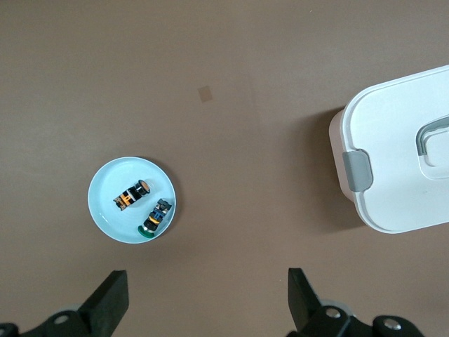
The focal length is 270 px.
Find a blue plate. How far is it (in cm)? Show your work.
Pixel: (122, 172)
Edges: (88, 200), (175, 200)
Apparent size = 175 - 88 = 87 px
Real size ≈ 18.5 cm
Depth = focal length * real size / apparent size = 270 * 18.5 / 87 = 57.4 cm
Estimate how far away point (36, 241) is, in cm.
59.7
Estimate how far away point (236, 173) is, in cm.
57.4
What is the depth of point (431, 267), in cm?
59.2
